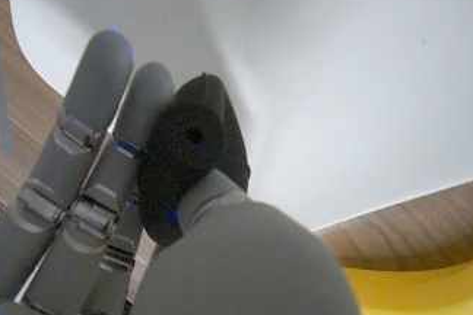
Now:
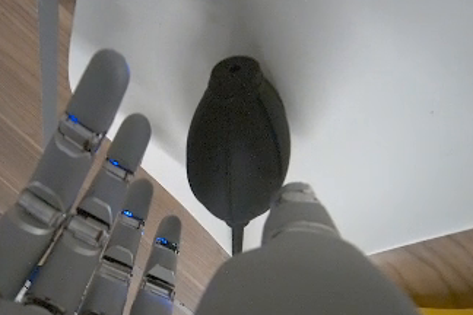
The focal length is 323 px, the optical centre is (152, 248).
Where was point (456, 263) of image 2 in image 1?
[402, 229]
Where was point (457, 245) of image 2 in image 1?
[405, 212]
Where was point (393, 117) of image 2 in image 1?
[343, 76]
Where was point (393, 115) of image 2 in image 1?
[343, 75]
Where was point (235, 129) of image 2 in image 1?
moved
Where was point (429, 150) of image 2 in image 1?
[378, 114]
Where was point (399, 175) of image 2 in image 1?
[348, 140]
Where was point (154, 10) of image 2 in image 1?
out of view
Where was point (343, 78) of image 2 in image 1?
[293, 29]
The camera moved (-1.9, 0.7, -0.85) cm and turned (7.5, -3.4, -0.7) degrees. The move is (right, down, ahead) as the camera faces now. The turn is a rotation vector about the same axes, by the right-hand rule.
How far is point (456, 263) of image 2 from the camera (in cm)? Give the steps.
Match in image 1: (402, 229)
Lens distortion: small
With the camera's turn undone = (402, 229) rotated by (-7.5, 3.4, 0.7) degrees = (435, 275)
Parallax in x = 435 − 456 = -21 px
Pixels from centre = 435 − 152 = 283 px
Depth = (focal length × move right − pixels from centre × move ahead) ÷ parallax = (323 × (-1.9) − 283 × (-0.85)) ÷ (-21) = (-613.7 − (-240.55)) ÷ (-21) = -373.15 ÷ (-21) = 17.8 cm
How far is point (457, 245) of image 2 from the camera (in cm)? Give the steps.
Match in image 1: (405, 212)
Lens distortion: small
With the camera's turn undone = (405, 212) rotated by (-7.5, 3.4, 0.7) degrees = (436, 257)
Parallax in x = 436 − 457 = -21 px
Pixels from centre = 436 − 152 = 284 px
Depth = (focal length × move right − pixels from centre × move ahead) ÷ parallax = (323 × (-1.9) − 284 × (-0.85)) ÷ (-21) = (-613.7 − (-241.4)) ÷ (-21) = -372.3 ÷ (-21) = 17.7 cm
